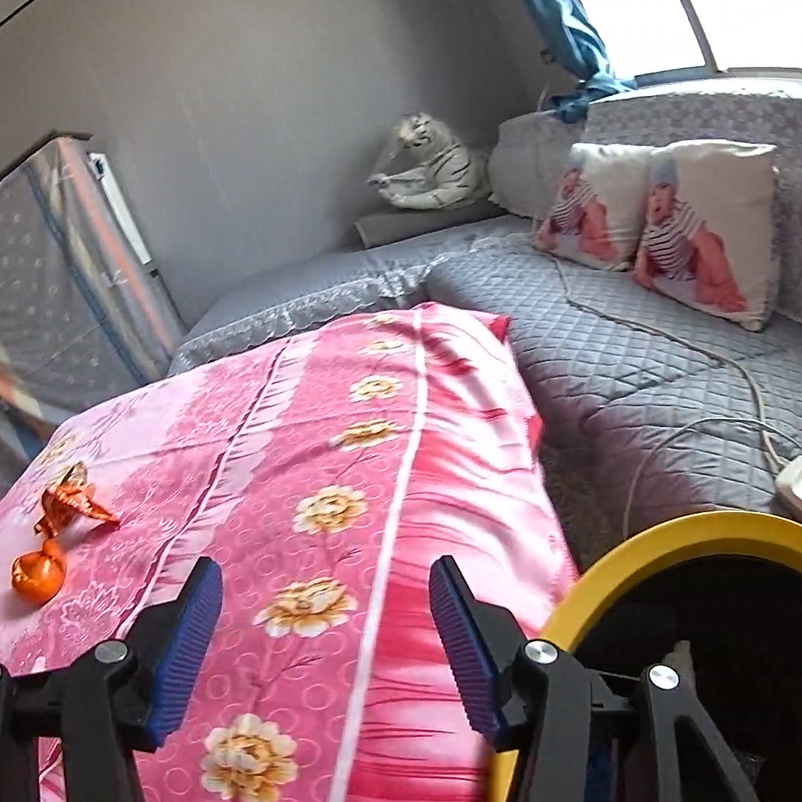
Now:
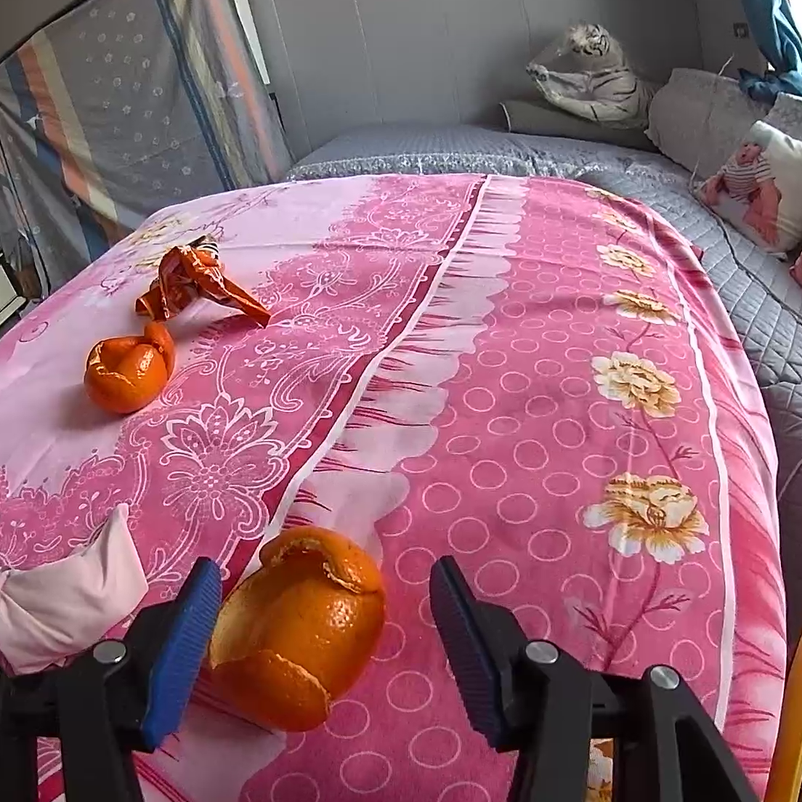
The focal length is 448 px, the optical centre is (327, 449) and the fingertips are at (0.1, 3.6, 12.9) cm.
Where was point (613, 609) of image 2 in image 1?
[267, 670]
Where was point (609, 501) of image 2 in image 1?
[271, 605]
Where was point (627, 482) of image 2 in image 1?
[290, 589]
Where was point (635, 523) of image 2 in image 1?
[285, 615]
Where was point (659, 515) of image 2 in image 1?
[305, 606]
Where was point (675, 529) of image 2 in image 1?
[321, 613]
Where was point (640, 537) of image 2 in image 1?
[289, 624]
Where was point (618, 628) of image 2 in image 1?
[267, 681]
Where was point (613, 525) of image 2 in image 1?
[268, 620]
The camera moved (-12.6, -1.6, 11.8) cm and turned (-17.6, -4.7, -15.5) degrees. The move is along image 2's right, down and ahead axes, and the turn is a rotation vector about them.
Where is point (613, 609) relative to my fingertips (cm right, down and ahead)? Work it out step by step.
Same point in image 1: (267, 670)
Lens distortion: too large to triangulate
Depth by eye: about 11.5 cm
Right of the camera: about 9.2 cm
Down from the camera: about 5.1 cm
Offset = (right, down, depth) - fingertips = (9.2, 5.1, 11.5) - (0.1, 3.6, 12.9) = (9.1, 1.5, -1.4) cm
Between the fingers? no
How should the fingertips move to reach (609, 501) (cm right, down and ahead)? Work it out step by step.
Same point in image 1: (271, 605)
Lens distortion: too large to triangulate
Depth by eye: about 14.1 cm
Right of the camera: about 10.4 cm
Down from the camera: about 1.9 cm
Offset = (right, down, depth) - fingertips = (10.4, 1.9, 14.1) - (0.1, 3.6, 12.9) = (10.3, -1.7, 1.2) cm
Between the fingers? no
